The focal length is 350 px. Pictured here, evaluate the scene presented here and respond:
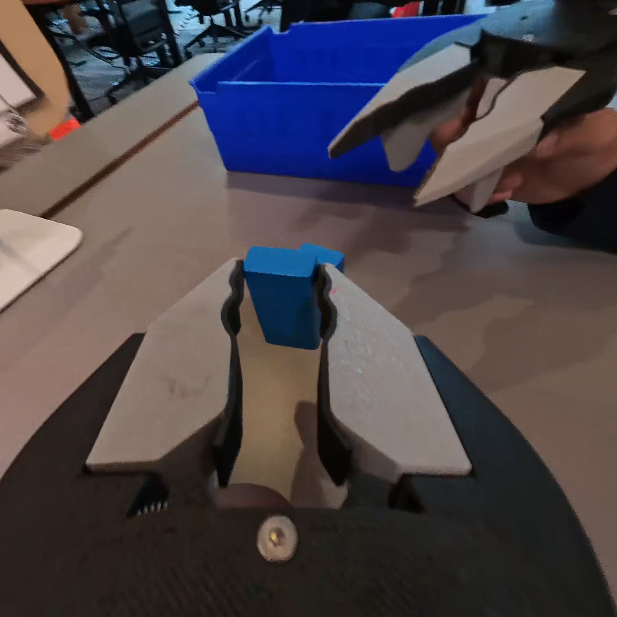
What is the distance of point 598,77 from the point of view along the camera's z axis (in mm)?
169

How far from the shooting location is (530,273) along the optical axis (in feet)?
0.94

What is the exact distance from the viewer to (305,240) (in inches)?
12.87

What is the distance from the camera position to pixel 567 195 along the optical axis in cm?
26.5

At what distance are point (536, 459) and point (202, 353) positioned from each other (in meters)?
0.07

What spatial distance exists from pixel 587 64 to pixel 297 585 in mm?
241

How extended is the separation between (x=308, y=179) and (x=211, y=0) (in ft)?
12.57

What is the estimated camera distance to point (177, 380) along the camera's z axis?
78mm

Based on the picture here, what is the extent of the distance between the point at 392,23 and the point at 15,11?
39.0 centimetres

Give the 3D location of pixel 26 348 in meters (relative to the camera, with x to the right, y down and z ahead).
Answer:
(-0.229, 0.032, 0.261)

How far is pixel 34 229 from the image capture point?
357 mm

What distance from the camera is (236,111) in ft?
1.13

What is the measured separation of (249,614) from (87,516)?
1.19 inches

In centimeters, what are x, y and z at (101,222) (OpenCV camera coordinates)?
(-23.3, -9.6, 36.5)

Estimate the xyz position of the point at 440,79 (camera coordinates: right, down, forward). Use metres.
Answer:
(0.071, -0.127, 0.195)

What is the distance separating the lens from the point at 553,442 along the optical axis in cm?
20.6

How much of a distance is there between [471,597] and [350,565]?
15 millimetres

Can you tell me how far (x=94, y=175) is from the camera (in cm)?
43.4
